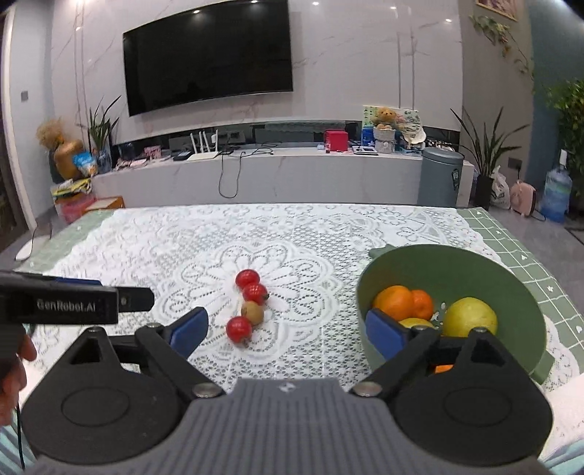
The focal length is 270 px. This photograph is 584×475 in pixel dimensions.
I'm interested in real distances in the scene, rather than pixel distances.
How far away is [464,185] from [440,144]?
0.320 meters

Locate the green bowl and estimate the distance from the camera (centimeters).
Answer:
[475,263], 26.6 centimeters

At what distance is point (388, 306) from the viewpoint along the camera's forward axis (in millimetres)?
251

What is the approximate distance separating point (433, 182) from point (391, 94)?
693 mm

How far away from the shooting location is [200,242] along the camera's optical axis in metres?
0.493

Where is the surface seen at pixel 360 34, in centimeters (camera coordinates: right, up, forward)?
(47.0, 136.7, 133.4)

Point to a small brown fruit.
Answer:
(253, 312)

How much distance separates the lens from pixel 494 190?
1530mm

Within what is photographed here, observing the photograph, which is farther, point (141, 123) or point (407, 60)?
point (141, 123)

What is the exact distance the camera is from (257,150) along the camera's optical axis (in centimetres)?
171.0

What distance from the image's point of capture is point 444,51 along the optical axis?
1293 millimetres

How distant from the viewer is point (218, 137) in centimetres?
174.7

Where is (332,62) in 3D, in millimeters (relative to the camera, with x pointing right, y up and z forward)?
(289, 1178, 1455)

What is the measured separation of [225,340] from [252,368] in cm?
5.0

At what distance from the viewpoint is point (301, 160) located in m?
1.572

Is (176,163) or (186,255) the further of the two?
(176,163)

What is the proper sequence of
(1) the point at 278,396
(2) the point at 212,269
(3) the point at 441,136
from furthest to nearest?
1. (3) the point at 441,136
2. (2) the point at 212,269
3. (1) the point at 278,396

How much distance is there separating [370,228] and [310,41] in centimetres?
155.0

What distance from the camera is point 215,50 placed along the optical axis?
138.2cm
